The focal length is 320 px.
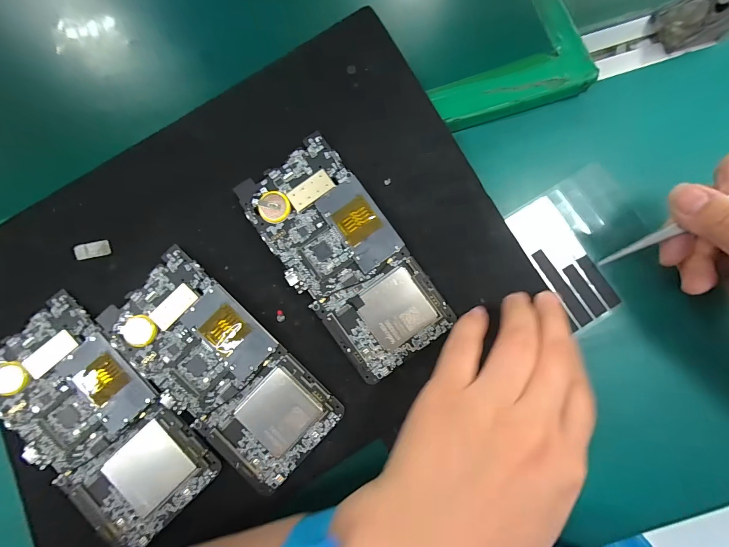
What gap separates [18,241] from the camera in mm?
190

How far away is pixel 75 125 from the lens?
3.550ft

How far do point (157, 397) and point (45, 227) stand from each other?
0.123 metres

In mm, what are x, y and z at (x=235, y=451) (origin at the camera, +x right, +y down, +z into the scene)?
(-80, 111, 201)

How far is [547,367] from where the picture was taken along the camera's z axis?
155 mm

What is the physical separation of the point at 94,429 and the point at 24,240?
120mm

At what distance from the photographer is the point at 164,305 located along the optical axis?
205 mm

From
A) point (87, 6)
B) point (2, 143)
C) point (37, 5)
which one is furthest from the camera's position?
point (87, 6)

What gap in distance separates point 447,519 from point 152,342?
0.630ft

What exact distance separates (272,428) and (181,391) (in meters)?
0.063

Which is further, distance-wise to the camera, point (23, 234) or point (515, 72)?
point (515, 72)

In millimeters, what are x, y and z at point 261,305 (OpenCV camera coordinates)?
(-69, 21, 216)

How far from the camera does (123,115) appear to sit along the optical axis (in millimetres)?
1306

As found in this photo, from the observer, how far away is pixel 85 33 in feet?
3.856

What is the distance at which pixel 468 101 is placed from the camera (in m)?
0.234

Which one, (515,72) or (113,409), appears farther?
(515,72)

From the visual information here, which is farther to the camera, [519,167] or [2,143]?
[2,143]

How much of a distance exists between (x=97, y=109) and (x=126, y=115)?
0.155 meters

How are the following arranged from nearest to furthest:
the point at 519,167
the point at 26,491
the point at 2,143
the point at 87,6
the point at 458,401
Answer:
1. the point at 458,401
2. the point at 26,491
3. the point at 519,167
4. the point at 2,143
5. the point at 87,6

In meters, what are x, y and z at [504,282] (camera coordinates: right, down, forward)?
(0.095, 0.006, 0.219)

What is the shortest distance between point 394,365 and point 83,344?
19.6 cm

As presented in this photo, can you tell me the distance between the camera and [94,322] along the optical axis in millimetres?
205

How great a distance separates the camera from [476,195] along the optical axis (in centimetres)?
22.1
